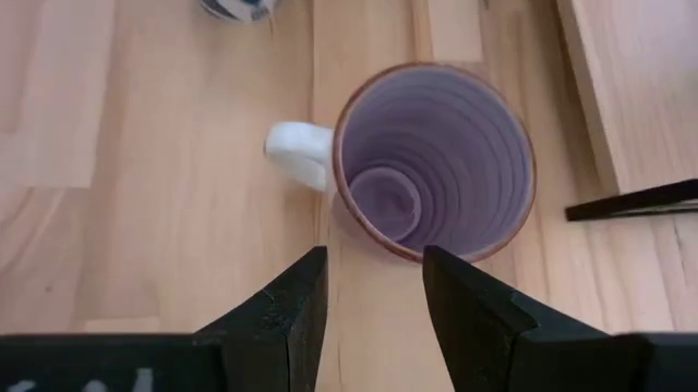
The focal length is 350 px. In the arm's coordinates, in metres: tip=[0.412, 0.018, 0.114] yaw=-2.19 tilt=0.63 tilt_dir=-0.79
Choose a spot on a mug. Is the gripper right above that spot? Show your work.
Mug: at (437, 173)
Spot straight below the gripper: (338, 276)
Gap right in the image ~ 0.053 m
Gap up in the image ~ 0.058 m
Image right, in the arm's axes = (cos(yaw), sin(yaw)) = (cos(-2.19), sin(-2.19)) = (-0.580, -0.814)
Image up, in the arm's axes = (-sin(yaw), cos(yaw)) = (0.814, -0.580)
Move = gap right * image right + gap up * image up = 0.053 * (-0.580, -0.814) + 0.058 * (0.814, -0.580) = (0.016, -0.077) m
Goal = tip + move = (0.412, 0.018) + (0.016, -0.077) = (0.428, -0.059) m
Length of the move = sqrt(0.016**2 + (-0.077)**2) = 0.079 m
Lined up (within 0.02 m)? 0.079 >= 0.02, so no
